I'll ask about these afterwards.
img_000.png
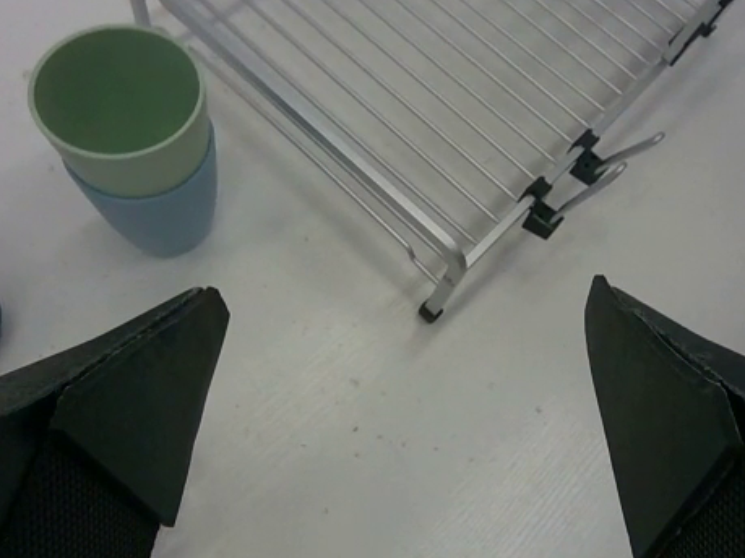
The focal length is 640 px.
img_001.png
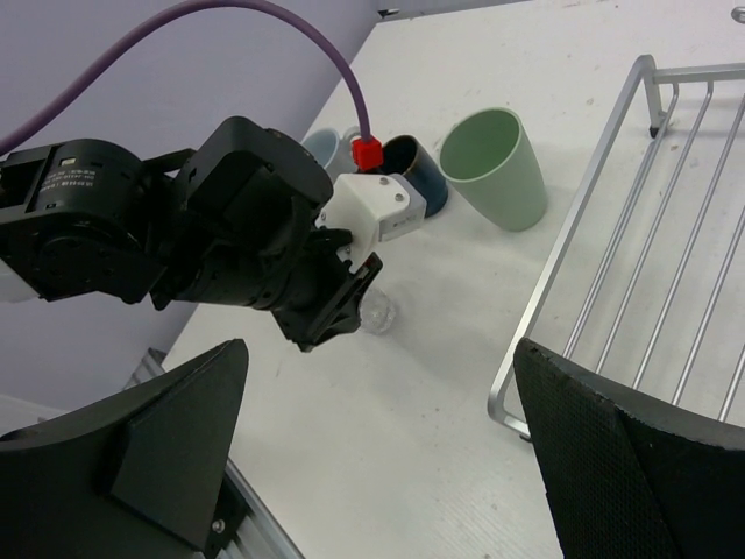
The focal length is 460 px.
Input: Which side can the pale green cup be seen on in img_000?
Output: Left
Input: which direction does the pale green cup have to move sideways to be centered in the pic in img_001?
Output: Left
